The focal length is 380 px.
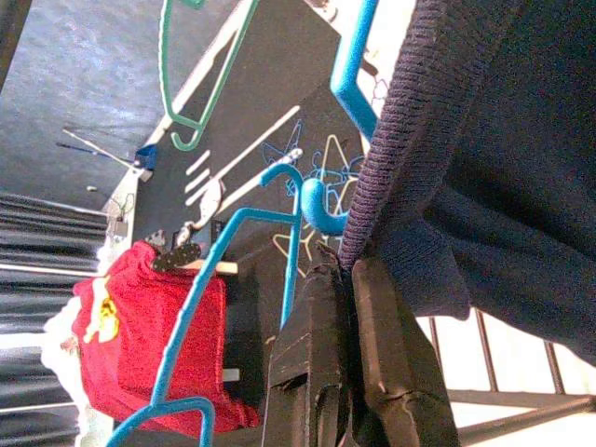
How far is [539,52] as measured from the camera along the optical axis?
0.094 meters

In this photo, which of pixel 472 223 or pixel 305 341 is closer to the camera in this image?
pixel 305 341

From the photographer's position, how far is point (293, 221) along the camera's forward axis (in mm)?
198

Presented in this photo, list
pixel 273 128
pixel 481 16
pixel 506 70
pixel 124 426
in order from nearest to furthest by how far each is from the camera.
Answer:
pixel 481 16 → pixel 506 70 → pixel 124 426 → pixel 273 128

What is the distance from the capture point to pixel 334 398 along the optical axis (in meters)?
0.057

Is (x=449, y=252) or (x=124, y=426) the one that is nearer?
(x=449, y=252)

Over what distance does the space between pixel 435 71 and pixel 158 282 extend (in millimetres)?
1262

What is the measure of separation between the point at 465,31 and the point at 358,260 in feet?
0.155

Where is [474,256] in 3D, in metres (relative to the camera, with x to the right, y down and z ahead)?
(0.053, 0.010, 0.115)

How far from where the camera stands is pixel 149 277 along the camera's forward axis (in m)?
1.200

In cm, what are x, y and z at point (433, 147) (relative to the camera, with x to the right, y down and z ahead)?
(2.7, -1.5, 7.6)

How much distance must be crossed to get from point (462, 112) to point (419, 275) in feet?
0.163

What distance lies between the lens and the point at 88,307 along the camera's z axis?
1359 millimetres

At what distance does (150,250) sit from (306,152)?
0.626 m

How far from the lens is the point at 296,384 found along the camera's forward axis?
6.3cm

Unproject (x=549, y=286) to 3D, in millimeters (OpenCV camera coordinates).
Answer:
(78, 20, 118)

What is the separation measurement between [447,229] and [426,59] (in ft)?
0.204

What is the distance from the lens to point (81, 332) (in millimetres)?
1354

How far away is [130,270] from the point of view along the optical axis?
1.243 metres

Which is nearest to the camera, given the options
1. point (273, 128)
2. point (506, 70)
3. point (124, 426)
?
point (506, 70)

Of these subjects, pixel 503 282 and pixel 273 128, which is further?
pixel 273 128

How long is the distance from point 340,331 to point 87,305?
1.543 meters

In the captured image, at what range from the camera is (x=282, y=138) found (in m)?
1.443
